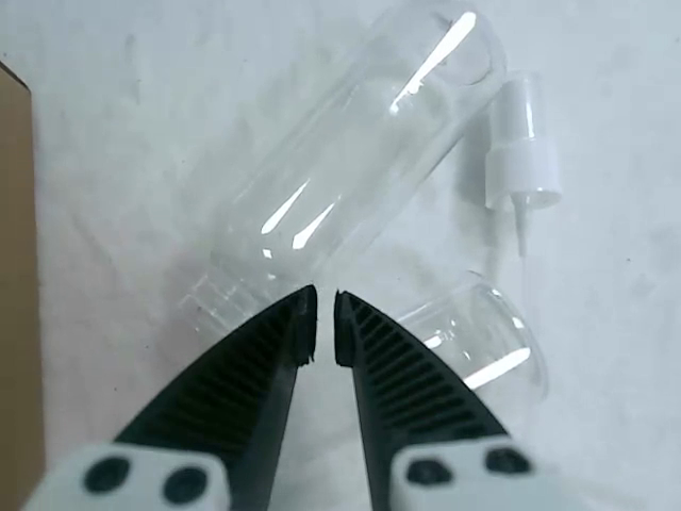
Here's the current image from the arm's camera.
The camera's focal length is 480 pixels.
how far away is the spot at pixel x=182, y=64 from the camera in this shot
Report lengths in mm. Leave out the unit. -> 172
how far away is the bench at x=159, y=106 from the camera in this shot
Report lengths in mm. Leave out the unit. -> 168
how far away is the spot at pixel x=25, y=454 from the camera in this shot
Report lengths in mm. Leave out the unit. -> 141
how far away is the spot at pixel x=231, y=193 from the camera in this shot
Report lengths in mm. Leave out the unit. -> 164
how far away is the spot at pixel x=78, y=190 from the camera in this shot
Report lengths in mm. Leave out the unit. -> 161
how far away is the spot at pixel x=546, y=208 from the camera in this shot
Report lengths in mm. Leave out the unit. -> 169
